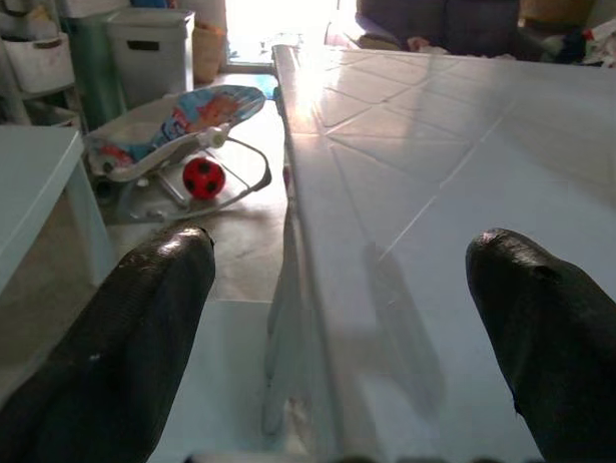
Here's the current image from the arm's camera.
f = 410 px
<question>Judge whether the red ball at column 203, row 178 lies more than 700 mm away from the camera. Yes or no?</question>
<answer>Yes</answer>
<question>When you look at this photo, can you tell me which of the two, point column 399, row 269 or point column 38, row 22, is positioned farther away from the camera that took it?</question>
<answer>point column 38, row 22</answer>
<question>distance camera point column 532, row 414
Answer in mm.</question>
<answer>75</answer>
